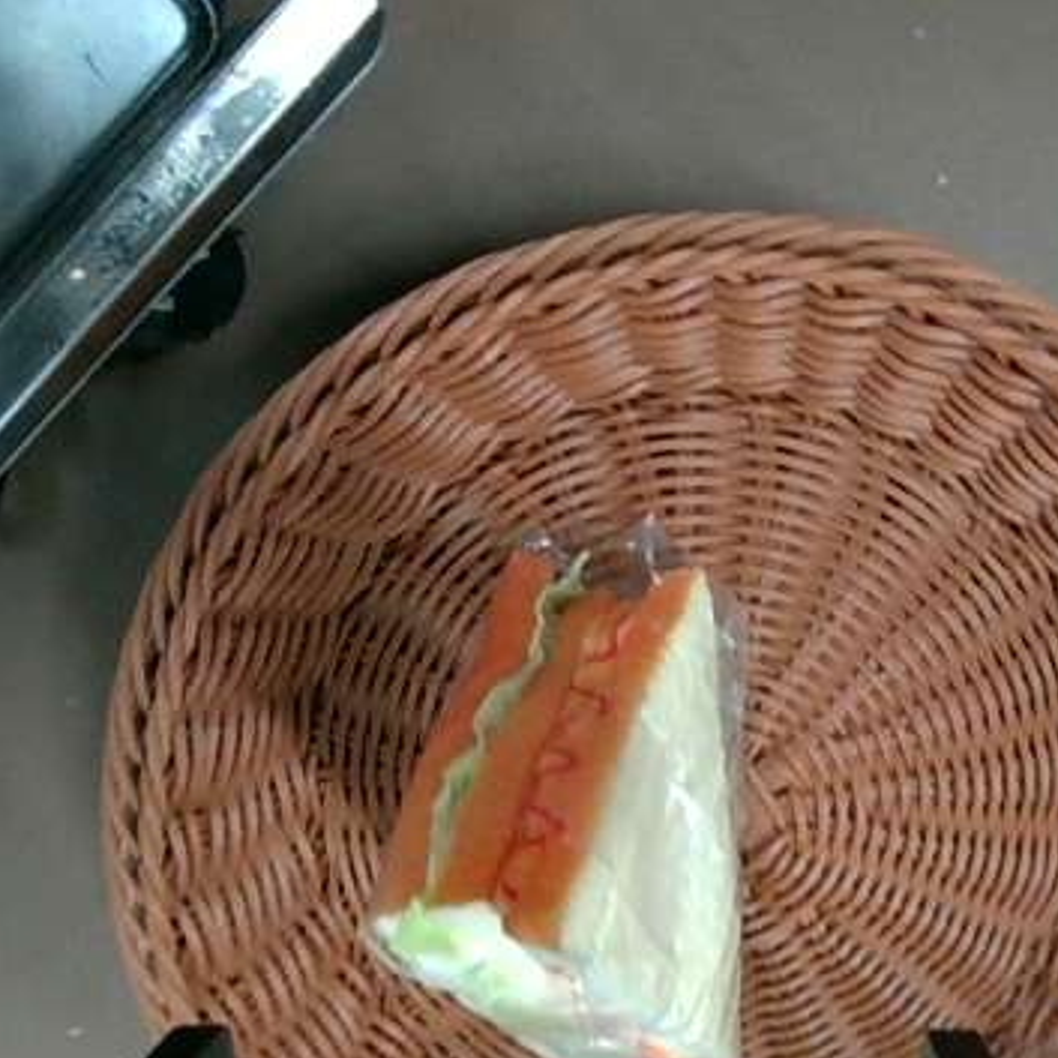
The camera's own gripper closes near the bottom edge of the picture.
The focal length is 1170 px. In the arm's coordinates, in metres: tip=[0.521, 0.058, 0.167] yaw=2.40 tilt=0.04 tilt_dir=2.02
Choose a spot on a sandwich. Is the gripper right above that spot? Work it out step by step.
Sandwich: pixel (570, 825)
Going straight down, the gripper lands at: (594, 938)
Gap right in the image ≈ -0.004 m
Gap up in the image ≈ 0.015 m
Image right, in the arm's axes = (cos(yaw), sin(yaw)) = (cos(2.40), sin(2.40)) = (-0.737, 0.675)
Image up, in the arm's axes = (-sin(yaw), cos(yaw)) = (-0.675, -0.737)
Move = gap right * image right + gap up * image up = -0.004 * (-0.737, 0.675) + 0.015 * (-0.675, -0.737) = (-0.007, -0.014) m
New position = tip + move = (0.521, 0.058) + (-0.007, -0.014) = (0.514, 0.044) m
Distance to move = sqrt((-0.007)^2 + (-0.014)^2) = 0.016 m
Lined up (within 0.02 m)? 0.016 < 0.02, so yes
